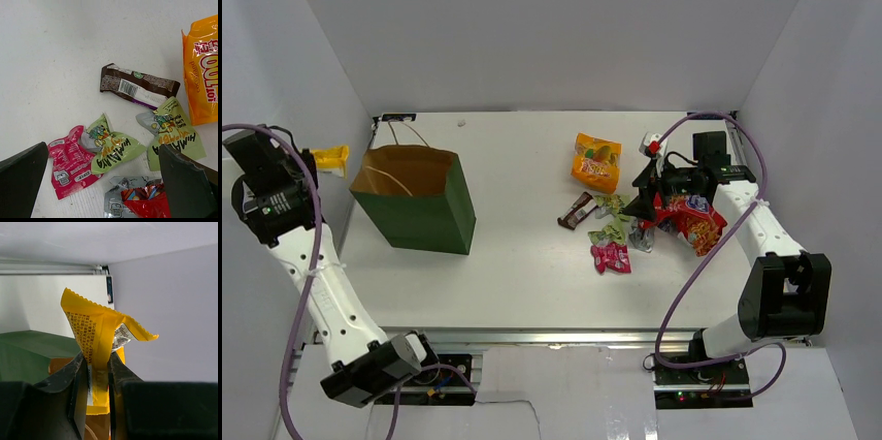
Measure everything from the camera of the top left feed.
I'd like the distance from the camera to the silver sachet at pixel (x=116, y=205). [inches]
11.7 inches from the camera.
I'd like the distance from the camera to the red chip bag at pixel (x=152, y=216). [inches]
8.9 inches from the camera.
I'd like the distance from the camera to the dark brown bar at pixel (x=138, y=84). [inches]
12.5 inches from the camera.
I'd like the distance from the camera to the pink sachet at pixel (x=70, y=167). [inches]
12.1 inches from the camera.
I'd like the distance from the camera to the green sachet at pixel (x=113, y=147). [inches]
11.9 inches from the camera.
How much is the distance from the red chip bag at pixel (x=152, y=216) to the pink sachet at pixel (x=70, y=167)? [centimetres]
About 14.2 centimetres.
